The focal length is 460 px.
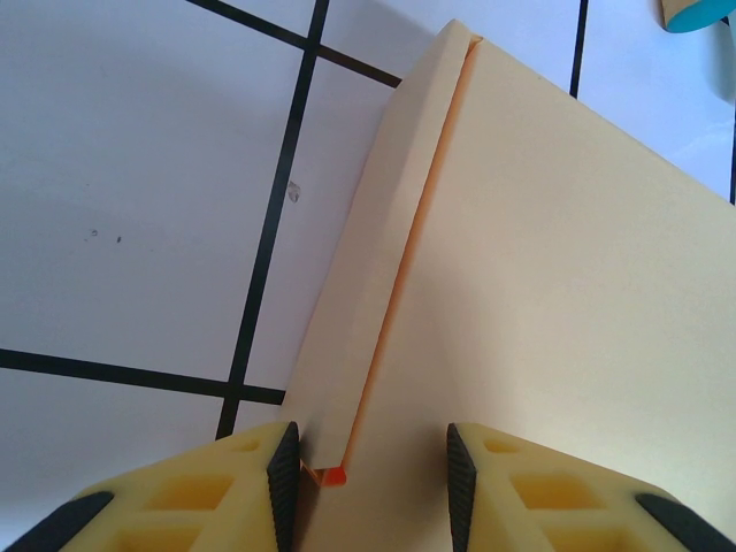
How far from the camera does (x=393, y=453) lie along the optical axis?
0.297 feet

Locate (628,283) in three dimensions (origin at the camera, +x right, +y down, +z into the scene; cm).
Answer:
(7.0, 0.1, 12.0)

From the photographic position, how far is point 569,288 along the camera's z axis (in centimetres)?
11.2

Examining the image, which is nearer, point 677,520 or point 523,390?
point 677,520

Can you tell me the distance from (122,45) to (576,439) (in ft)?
0.493

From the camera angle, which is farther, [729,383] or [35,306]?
[729,383]

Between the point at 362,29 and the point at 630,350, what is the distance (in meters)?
0.121

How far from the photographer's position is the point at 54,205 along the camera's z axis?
106 millimetres

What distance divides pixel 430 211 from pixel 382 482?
5.6 cm

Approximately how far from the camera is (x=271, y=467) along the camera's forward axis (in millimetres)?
74

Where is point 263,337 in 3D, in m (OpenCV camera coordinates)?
(-0.027, 0.016, 0.122)

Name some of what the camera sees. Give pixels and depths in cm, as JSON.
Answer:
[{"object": "yellow paper box", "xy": [552, 289], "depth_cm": 11.0}]

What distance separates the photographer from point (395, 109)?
0.128 m

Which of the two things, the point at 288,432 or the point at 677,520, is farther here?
the point at 288,432

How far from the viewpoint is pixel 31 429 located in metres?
0.101

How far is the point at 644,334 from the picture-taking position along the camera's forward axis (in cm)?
12.1

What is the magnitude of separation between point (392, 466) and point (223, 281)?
63 millimetres

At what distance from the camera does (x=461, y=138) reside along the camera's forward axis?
4.01 inches
